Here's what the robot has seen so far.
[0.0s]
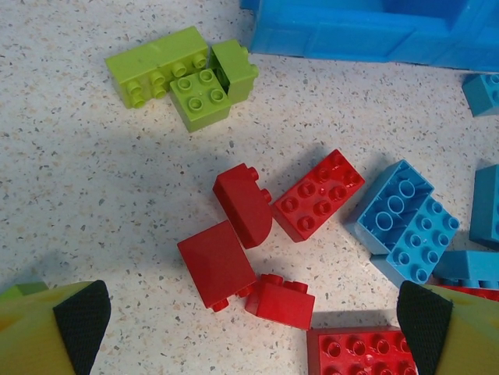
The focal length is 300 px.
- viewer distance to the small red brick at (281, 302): 16.9 centimetres
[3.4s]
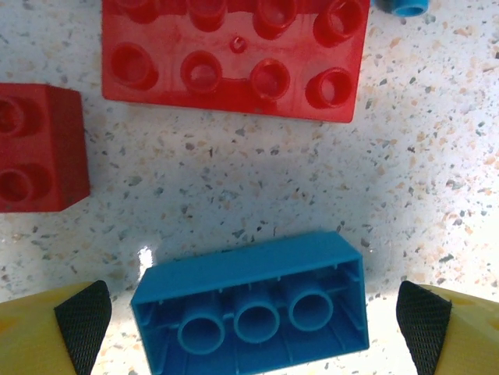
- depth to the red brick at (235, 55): 7.3 centimetres
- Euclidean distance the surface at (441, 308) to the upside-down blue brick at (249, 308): 5.1 centimetres
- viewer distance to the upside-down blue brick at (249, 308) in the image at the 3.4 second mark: 9.3 centimetres
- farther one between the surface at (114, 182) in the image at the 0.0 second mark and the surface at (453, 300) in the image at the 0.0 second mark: the surface at (114, 182) in the image at the 0.0 second mark
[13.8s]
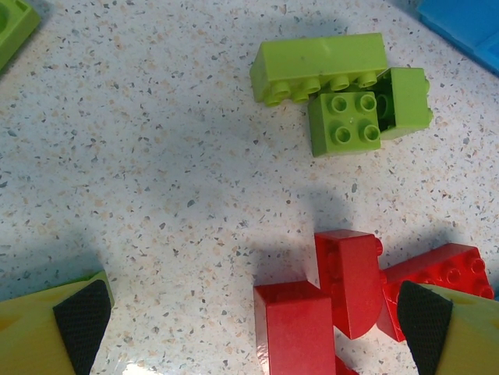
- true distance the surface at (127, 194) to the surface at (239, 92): 8.2 centimetres
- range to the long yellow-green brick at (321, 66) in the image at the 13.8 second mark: 14.6 centimetres
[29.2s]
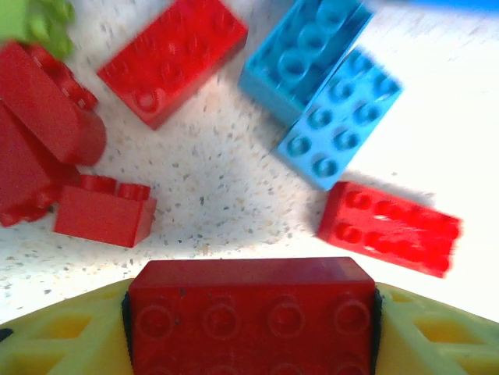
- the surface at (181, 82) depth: 13.2 centimetres
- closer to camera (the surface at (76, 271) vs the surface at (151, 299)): the surface at (151, 299)
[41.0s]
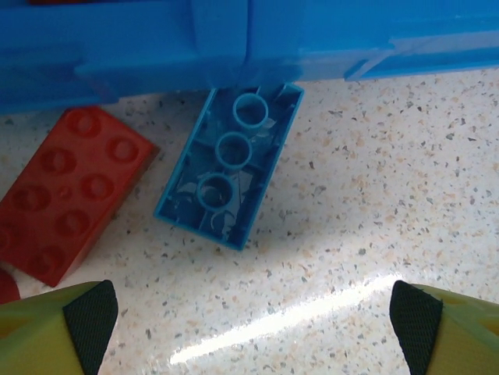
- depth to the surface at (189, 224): 10.2 centimetres
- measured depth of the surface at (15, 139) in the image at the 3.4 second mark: 7.2 centimetres
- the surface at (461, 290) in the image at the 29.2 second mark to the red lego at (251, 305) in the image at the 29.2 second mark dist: 15.3 centimetres
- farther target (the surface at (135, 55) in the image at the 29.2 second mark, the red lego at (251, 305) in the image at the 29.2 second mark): the surface at (135, 55) in the image at the 29.2 second mark
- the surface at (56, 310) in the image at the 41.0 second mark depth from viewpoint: 7.0 centimetres
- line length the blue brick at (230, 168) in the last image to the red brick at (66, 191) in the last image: 5.9 centimetres
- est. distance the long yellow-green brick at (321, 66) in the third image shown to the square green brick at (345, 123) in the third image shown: 3.2 centimetres
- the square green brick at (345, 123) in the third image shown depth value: 15.9 centimetres
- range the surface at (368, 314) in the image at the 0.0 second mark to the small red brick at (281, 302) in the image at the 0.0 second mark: 8.0 centimetres
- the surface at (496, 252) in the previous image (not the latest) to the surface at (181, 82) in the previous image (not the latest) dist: 19.4 centimetres
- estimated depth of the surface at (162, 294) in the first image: 18.5 centimetres
